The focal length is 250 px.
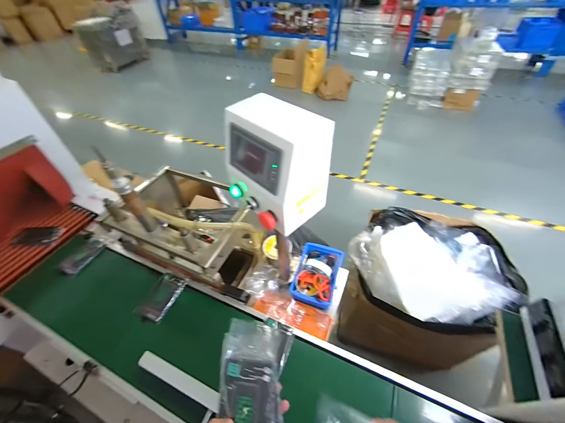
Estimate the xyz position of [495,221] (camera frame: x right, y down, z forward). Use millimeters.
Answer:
(1636, 80, 1889)

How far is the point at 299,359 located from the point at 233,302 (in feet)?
0.841

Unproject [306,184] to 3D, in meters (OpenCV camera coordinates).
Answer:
(0.043, -0.049, 0.446)

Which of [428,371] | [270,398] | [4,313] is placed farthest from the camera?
[428,371]

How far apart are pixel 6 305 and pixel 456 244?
168.2cm

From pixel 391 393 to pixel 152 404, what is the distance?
1.849ft

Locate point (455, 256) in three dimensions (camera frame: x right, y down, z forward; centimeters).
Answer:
(71.3, 18.4, 101.2)

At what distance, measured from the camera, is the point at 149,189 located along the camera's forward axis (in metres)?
0.847

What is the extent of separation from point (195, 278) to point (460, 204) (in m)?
2.063

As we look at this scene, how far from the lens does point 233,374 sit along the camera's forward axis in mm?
367

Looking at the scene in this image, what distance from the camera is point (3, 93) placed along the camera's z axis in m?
1.099

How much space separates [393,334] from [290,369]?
67.7 cm

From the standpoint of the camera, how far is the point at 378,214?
3.815ft

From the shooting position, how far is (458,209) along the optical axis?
1.946 m

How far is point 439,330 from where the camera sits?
823 millimetres

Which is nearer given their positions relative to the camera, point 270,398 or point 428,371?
point 270,398

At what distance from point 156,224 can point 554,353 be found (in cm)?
101.7

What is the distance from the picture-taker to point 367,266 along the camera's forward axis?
1.002m

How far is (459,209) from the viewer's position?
76.43 inches

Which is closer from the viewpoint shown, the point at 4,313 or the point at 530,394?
the point at 530,394

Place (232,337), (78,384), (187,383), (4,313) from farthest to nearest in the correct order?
(4,313) > (78,384) > (187,383) > (232,337)

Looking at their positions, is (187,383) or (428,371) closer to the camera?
(187,383)

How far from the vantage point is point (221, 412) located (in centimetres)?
35.2
